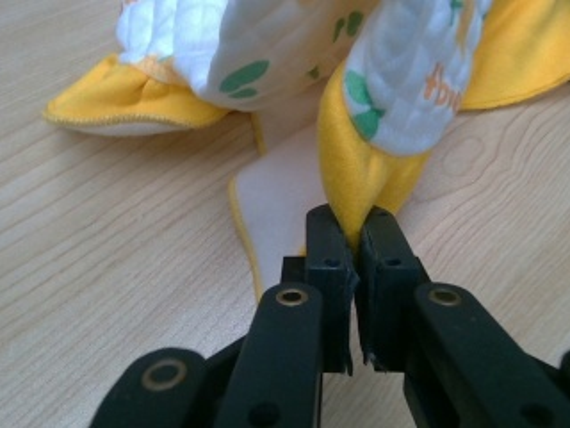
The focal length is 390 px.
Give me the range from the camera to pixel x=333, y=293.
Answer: About 7.7 cm from the camera.
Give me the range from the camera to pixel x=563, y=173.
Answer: About 15.4 cm from the camera.
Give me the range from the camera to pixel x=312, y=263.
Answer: About 8.0 cm from the camera.
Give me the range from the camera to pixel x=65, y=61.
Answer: About 17.7 cm from the camera.
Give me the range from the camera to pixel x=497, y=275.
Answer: About 13.4 cm from the camera.
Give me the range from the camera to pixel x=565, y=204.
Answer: About 14.7 cm from the camera.
